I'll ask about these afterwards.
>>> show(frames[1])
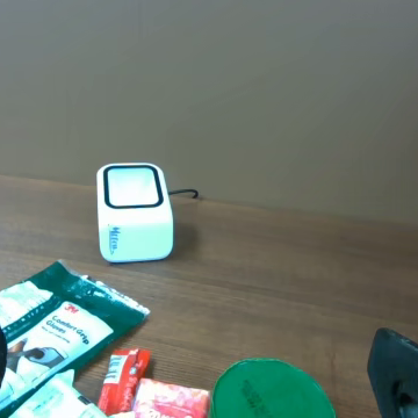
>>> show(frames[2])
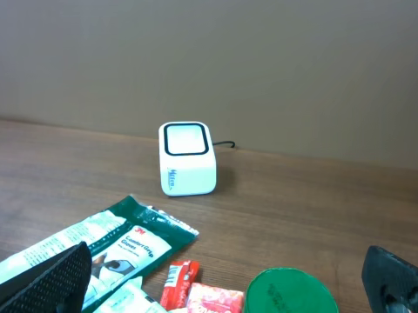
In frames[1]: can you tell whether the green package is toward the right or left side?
left
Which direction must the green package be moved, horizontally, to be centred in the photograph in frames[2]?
right
